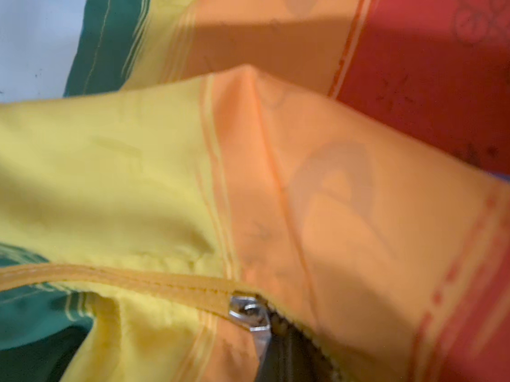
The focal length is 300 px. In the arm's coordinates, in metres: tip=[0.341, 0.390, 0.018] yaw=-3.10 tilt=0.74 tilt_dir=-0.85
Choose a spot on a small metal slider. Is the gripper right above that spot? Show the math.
Small metal slider: pixel (248, 311)
Where the gripper would land: (295, 337)
Offset right in the picture ≈ -0.010 m
Offset up in the picture ≈ 0.011 m
Picture right, in the arm's axes = (cos(yaw), sin(yaw)) = (cos(-3.10), sin(-3.10)) = (-0.999, -0.042)
Picture up, in the arm's axes = (-sin(yaw), cos(yaw)) = (0.042, -0.999)
Move = offset right × picture right + offset up × picture up = -0.010 × (-0.999, -0.042) + 0.011 × (0.042, -0.999) = (0.010, -0.011) m
New position = tip + move = (0.341, 0.390) + (0.010, -0.011) = (0.351, 0.379) m
Distance to move = √(0.010² + (-0.011)²) = 0.015 m
Lined up (within 0.02 m)? 0.015 < 0.02, so yes
